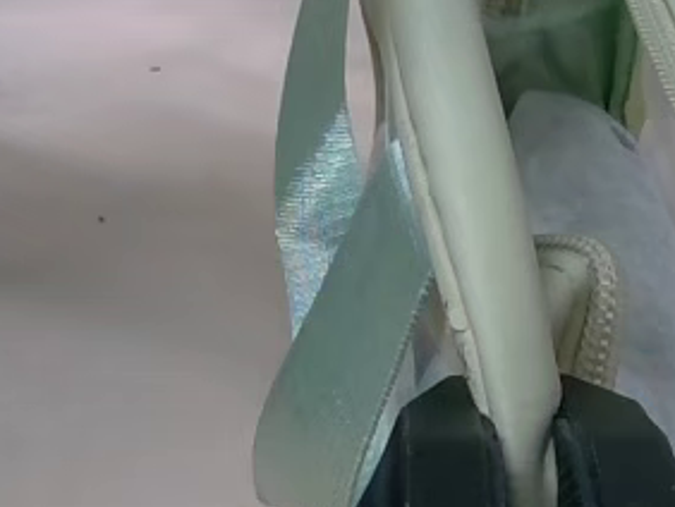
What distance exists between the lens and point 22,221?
1.066 feet

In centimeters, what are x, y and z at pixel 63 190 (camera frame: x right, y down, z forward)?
(-9.5, -2.2, 33.8)

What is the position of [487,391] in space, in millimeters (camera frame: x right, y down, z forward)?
(13, 12, 80)

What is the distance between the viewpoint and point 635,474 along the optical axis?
71mm

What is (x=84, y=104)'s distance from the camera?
0.380 metres

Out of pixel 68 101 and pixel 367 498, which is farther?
pixel 68 101

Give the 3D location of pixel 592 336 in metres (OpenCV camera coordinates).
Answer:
(0.026, 0.009, 0.094)

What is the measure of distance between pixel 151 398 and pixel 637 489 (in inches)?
8.27

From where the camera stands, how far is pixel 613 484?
0.228ft

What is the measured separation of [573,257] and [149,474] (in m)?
0.175

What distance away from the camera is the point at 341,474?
0.140 meters

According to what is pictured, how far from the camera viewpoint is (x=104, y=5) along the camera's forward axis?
442mm

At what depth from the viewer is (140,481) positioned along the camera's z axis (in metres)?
0.243

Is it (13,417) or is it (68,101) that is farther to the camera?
(68,101)

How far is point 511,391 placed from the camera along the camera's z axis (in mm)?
79

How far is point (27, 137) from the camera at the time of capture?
1.189 feet

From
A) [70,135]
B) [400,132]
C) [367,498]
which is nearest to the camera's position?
[367,498]

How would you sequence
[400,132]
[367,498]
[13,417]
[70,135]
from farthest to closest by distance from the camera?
[70,135] > [13,417] > [400,132] > [367,498]

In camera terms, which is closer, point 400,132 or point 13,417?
point 400,132

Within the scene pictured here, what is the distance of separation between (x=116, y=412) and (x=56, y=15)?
0.777 feet

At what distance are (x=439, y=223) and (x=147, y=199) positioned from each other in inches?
9.90

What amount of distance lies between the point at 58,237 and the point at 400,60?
0.771 ft

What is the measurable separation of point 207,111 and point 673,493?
32.5 centimetres
